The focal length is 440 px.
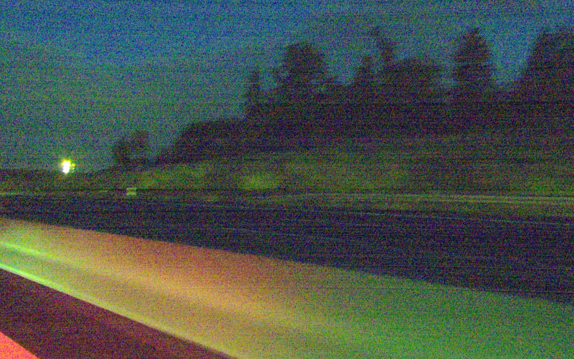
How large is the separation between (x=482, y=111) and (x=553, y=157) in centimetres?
2007

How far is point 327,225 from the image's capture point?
1518 cm

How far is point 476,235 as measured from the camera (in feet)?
39.4

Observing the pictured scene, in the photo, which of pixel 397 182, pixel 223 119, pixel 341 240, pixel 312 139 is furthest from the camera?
pixel 223 119

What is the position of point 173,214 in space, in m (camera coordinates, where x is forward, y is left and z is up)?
(21.62, 5.56, -1.66)

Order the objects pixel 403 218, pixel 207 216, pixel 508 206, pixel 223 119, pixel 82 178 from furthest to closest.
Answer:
1. pixel 223 119
2. pixel 82 178
3. pixel 508 206
4. pixel 207 216
5. pixel 403 218

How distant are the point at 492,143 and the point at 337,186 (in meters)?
10.3

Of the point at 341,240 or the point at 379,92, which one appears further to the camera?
the point at 379,92

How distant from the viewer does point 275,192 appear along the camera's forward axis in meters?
33.9

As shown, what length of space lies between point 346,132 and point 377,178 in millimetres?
23362

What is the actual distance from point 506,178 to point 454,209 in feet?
17.0

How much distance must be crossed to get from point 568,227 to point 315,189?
19399 millimetres

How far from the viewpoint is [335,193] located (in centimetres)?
2957

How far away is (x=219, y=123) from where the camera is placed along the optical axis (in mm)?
77735

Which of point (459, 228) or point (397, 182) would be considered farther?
point (397, 182)

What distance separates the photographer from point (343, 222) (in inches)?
632

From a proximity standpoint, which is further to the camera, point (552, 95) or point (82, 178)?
point (82, 178)

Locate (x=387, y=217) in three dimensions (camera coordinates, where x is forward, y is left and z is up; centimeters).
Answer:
(1733, -399, -148)

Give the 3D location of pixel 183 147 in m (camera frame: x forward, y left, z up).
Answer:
(64.42, 15.19, 4.56)

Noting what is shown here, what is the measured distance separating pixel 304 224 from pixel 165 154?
54841mm

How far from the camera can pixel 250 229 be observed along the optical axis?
1413cm

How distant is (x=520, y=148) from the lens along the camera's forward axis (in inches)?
1010

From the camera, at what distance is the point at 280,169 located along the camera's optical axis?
3718 cm
